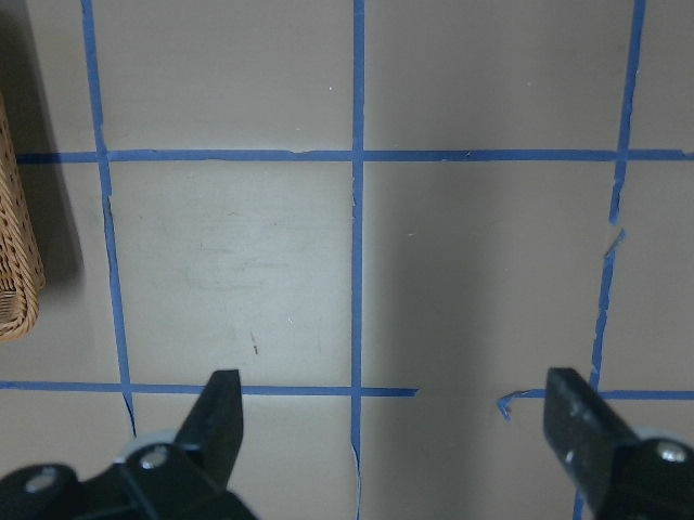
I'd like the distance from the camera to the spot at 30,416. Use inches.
Approximately 21.3 in.
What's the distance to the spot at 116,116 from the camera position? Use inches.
Approximately 18.5 in.
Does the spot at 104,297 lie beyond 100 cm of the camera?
Nope.
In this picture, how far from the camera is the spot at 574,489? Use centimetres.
Approximately 54.0 cm.
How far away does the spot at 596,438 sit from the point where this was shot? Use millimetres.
Approximately 112 mm.
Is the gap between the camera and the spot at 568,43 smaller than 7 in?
Nope.
